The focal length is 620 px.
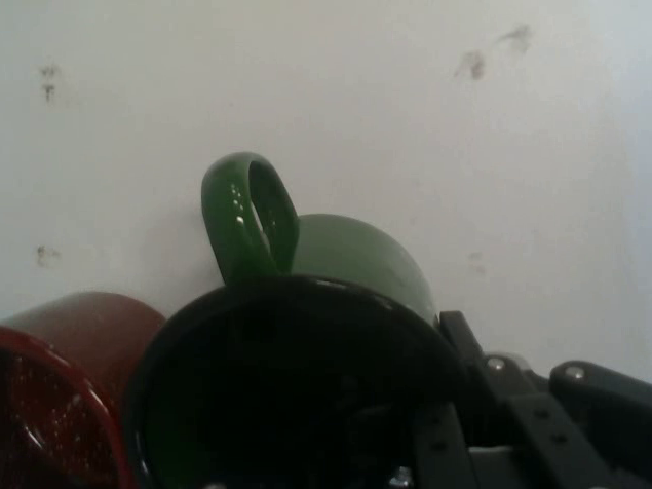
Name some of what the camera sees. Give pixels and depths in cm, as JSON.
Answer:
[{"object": "red mug", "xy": [69, 377], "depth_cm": 18.1}]

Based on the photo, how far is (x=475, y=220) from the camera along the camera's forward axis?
258 millimetres

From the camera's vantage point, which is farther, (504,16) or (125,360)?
(504,16)

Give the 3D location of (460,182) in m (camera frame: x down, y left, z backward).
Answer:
(-0.026, -0.055, -0.256)

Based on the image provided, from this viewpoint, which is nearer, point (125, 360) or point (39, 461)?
point (125, 360)

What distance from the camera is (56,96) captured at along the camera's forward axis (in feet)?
0.871

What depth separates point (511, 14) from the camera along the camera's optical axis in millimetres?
247

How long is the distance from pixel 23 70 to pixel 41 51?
11 millimetres

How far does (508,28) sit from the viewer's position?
0.812 feet

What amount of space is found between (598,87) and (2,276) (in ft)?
0.858

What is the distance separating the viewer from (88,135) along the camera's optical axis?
266 millimetres

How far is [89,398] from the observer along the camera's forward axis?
0.180 m

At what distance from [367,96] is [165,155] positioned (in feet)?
0.290

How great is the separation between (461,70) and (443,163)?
3.8cm

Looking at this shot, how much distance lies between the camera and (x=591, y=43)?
246 millimetres

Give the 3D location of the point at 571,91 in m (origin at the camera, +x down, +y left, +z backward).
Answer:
(-0.061, -0.097, -0.249)

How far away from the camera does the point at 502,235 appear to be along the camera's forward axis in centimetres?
25.8

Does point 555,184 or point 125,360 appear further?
point 555,184
